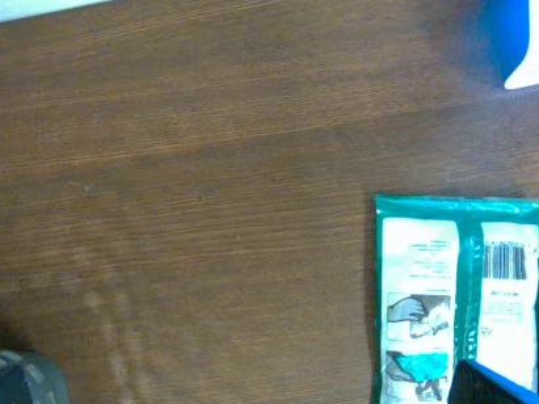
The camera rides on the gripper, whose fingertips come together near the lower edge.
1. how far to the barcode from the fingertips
approx. 330 millimeters
